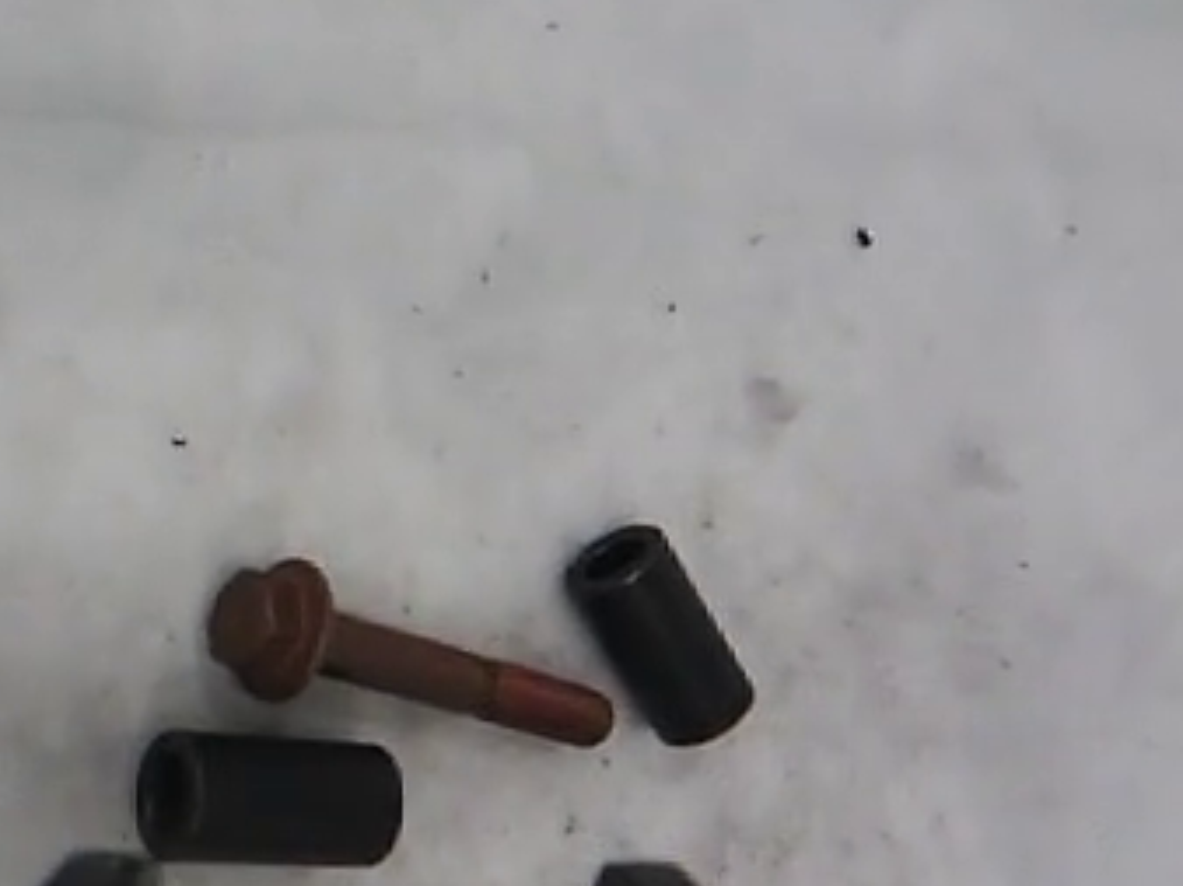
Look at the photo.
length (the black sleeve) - 3.7 cm
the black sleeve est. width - 1.7 cm
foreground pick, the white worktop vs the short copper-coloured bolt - the short copper-coloured bolt
